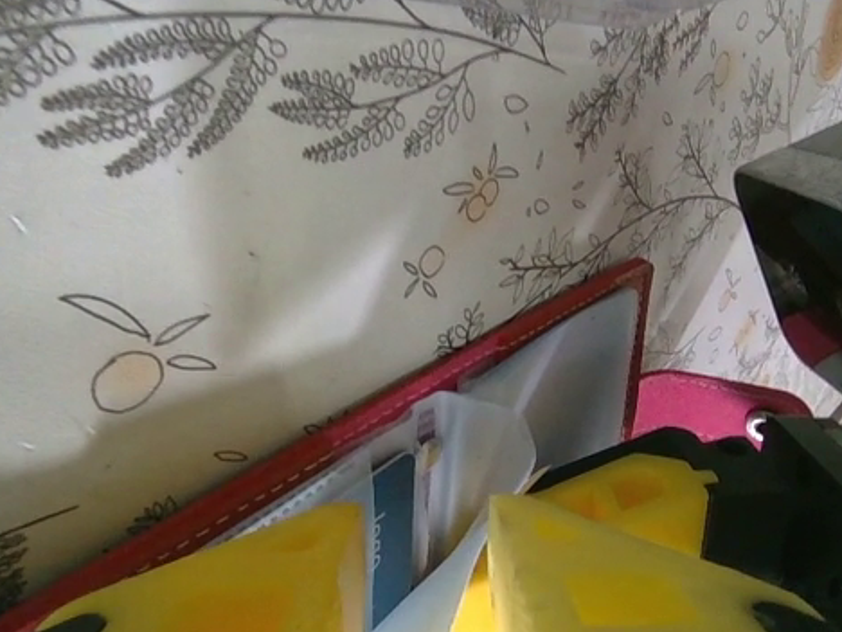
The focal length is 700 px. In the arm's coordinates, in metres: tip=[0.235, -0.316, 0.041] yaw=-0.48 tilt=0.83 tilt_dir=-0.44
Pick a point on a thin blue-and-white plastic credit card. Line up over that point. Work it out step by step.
Thin blue-and-white plastic credit card: at (394, 542)
Spot straight below the gripper: (325, 465)
Offset right in the image ~ 0.013 m
Offset up in the image ~ -0.025 m
Image right, in the arm's axes = (cos(yaw), sin(yaw)) = (cos(-0.48), sin(-0.48)) = (0.887, -0.462)
Image up, in the arm's axes = (-sin(yaw), cos(yaw)) = (0.462, 0.887)
Move = offset right * image right + offset up * image up = 0.013 * (0.887, -0.462) + (-0.025) * (0.462, 0.887) = (0.000, -0.028) m
Goal = tip + move = (0.235, -0.316) + (0.000, -0.028) = (0.235, -0.344) m
Distance to move = sqrt(0.000**2 + (-0.028)**2) = 0.028 m
Lined up before moving (within 0.02 m)? 0.028 >= 0.02, so no
